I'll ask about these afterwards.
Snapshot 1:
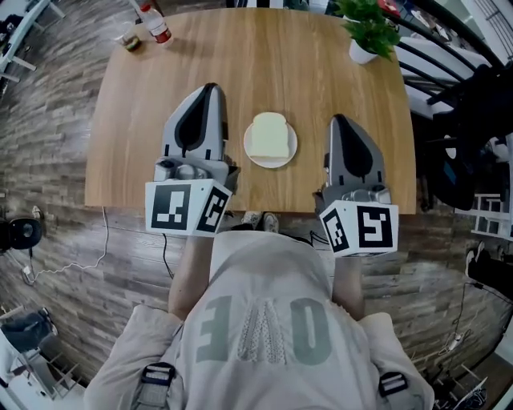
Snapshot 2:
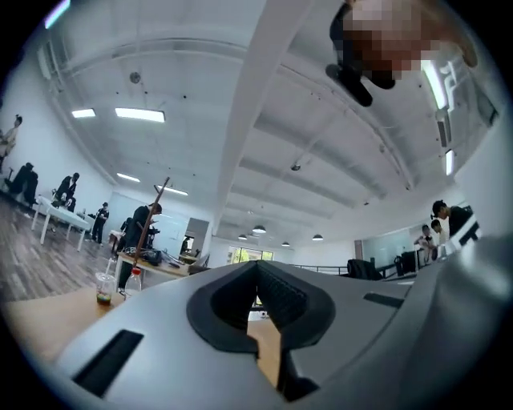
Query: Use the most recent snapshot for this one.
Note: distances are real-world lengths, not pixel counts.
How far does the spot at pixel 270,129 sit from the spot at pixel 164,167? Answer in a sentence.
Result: A straight line from the spot at pixel 164,167 to the spot at pixel 270,129 would be 4.27 m long.
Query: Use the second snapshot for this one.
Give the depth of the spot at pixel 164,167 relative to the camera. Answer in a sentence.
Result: The range from the camera to the spot at pixel 164,167 is 4.04 m.
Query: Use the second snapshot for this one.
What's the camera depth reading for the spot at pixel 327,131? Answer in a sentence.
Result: From the lens, the spot at pixel 327,131 is about 2.18 m away.
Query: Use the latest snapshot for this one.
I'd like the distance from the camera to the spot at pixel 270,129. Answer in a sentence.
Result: The estimated depth of the spot at pixel 270,129 from the camera is 2.34 m.
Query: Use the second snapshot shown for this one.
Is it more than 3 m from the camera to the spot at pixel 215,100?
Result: No.
